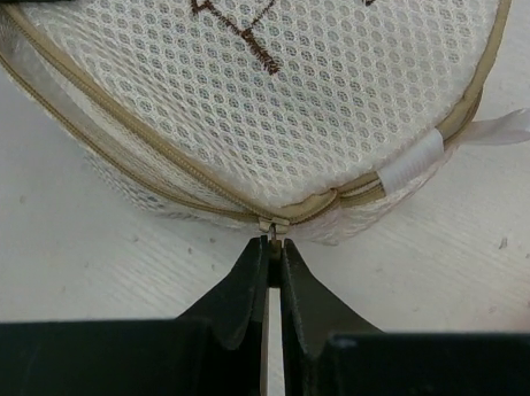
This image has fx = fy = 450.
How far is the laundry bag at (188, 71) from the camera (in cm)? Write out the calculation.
Actual size ~ 15.7 cm
Edges: (8, 71), (489, 71)
Apparent size = 489 - 8 = 481 px
Distance from the camera = focal length * actual size / apparent size = 450 * 15.7 / 481 = 14.7 cm
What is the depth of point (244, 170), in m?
0.14
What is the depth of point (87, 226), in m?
0.29
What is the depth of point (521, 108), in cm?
26.6
